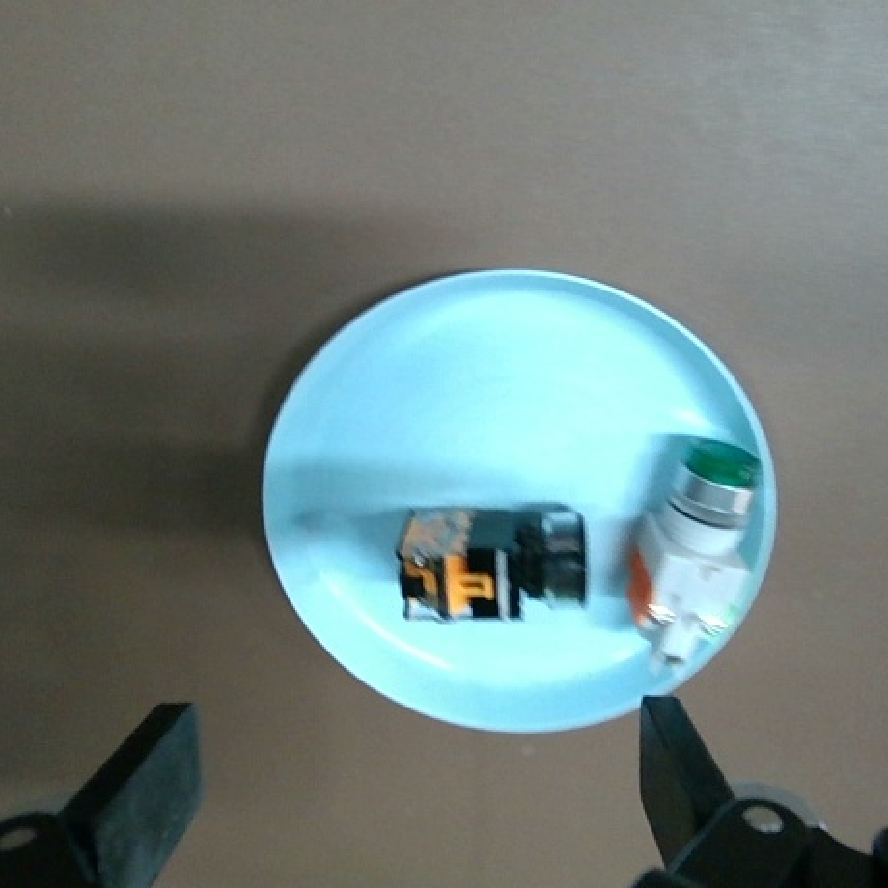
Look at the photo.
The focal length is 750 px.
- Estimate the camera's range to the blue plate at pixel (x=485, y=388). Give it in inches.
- 10.6 inches, roughly.
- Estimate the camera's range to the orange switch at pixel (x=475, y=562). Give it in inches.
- 10.1 inches, roughly.
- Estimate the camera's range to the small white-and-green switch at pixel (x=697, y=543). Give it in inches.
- 10.0 inches, roughly.
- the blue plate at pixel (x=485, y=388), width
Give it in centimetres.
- 18.5 centimetres, roughly.
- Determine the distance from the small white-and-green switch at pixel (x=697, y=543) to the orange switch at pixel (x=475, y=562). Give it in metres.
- That's roughly 0.076 metres.
